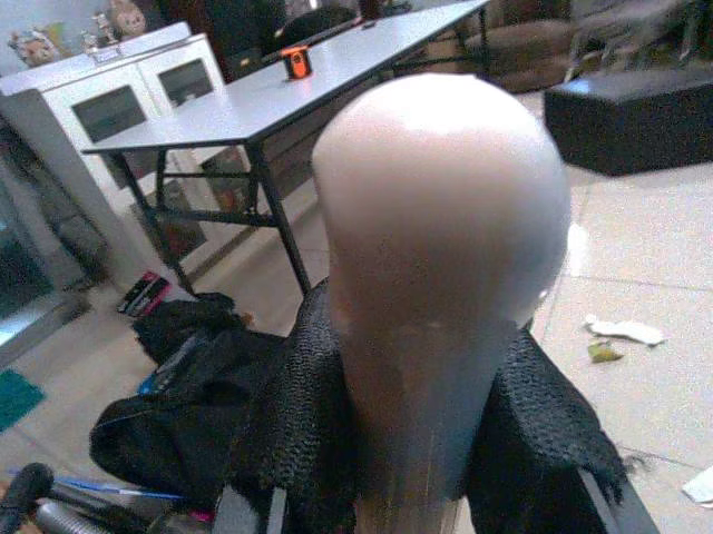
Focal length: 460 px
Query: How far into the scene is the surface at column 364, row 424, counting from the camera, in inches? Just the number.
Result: 2.5
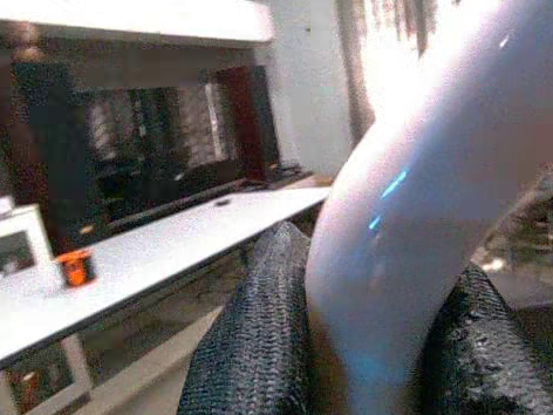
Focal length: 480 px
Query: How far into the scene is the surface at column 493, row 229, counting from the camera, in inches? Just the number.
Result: 2.5
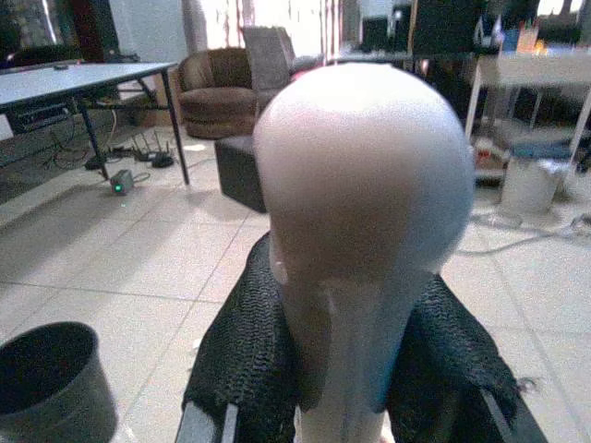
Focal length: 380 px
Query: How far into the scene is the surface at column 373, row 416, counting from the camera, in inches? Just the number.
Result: 2.9
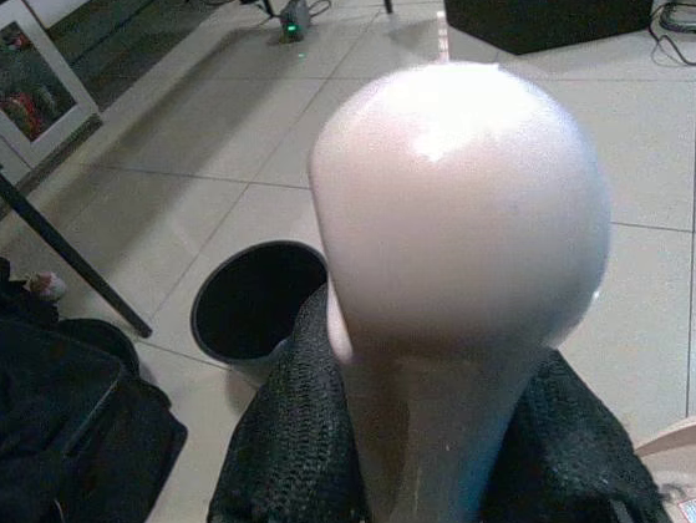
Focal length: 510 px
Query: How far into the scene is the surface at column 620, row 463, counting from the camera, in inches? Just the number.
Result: 2.3
